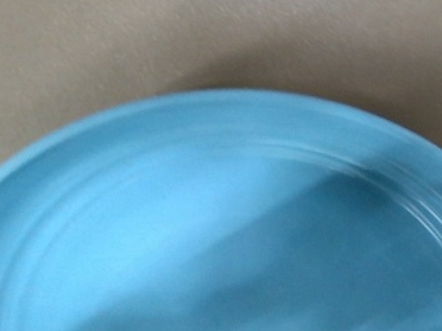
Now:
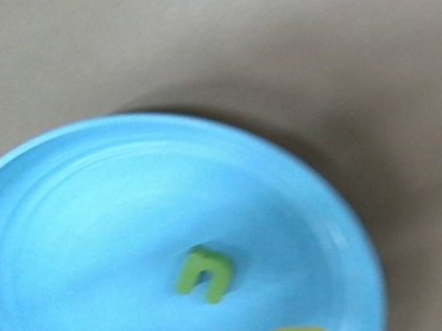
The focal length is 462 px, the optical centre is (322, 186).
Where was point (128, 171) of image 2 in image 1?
[173, 190]
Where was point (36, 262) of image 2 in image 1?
out of view
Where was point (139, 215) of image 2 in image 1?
[192, 253]
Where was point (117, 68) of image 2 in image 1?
[146, 38]
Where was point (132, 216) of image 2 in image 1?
[182, 256]
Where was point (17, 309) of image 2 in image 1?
out of view
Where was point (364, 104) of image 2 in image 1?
out of view
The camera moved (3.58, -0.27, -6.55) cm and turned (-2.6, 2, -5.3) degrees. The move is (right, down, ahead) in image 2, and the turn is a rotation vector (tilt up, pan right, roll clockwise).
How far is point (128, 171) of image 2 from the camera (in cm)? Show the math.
Same point in image 1: (173, 190)
Lens distortion: small
Without the rotation = (173, 190) rotated by (2.6, -2, 5.3) degrees = (156, 154)
Shift in x = 156 - 128 = 28 px
Pixels from centre = 156 - 322 = -166 px
Depth = (focal length × move right - pixels from centre × move ahead) / shift = (462 × 3.58 - (-166) × (-6.55)) / 28 = (1653.96 - 1087.3) / 28 = 566.66 / 28 = 20.2 cm
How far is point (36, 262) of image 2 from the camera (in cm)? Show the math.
Same point in image 1: out of view, so can't triangulate
Depth ≈ 20.9 cm
